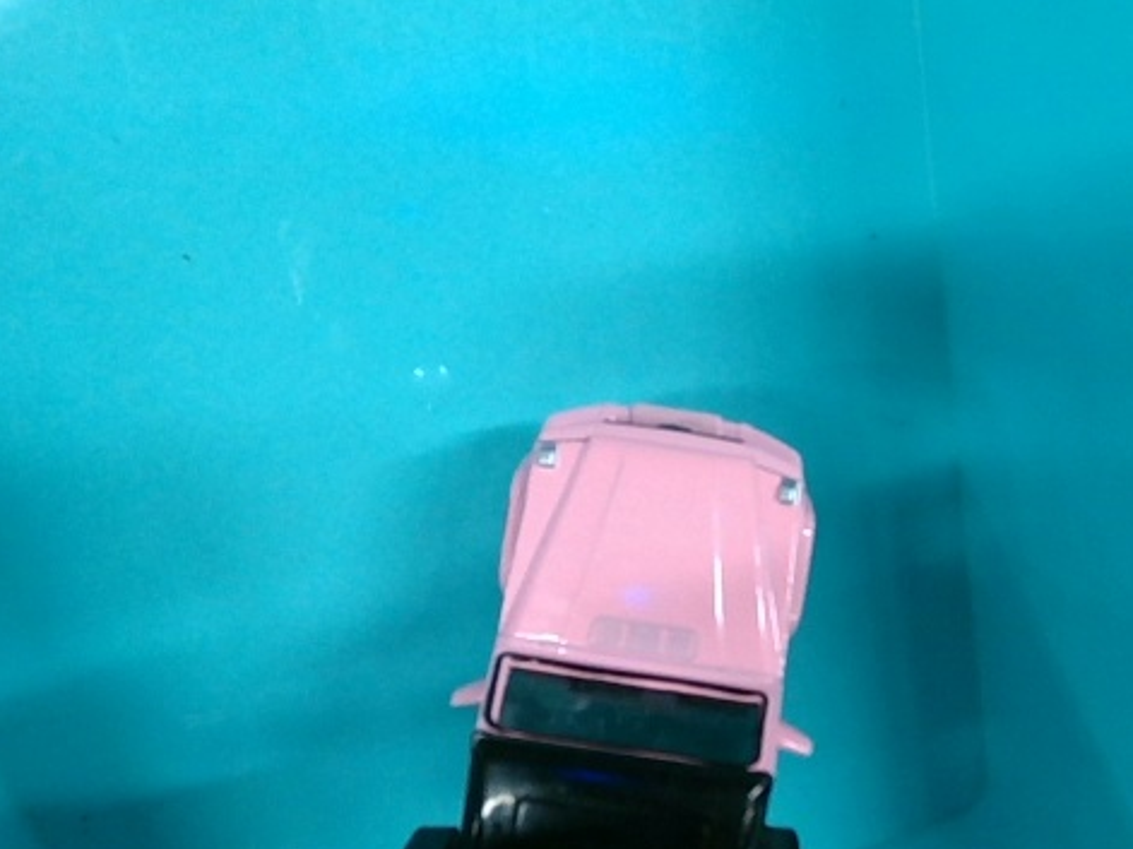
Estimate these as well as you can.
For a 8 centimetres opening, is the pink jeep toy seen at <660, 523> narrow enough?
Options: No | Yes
Yes
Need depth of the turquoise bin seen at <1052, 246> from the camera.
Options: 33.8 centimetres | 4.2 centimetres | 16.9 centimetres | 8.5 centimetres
16.9 centimetres
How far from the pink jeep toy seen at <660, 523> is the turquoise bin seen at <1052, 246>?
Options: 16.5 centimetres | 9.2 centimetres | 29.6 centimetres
9.2 centimetres
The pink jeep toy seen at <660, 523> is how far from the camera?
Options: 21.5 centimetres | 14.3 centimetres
14.3 centimetres
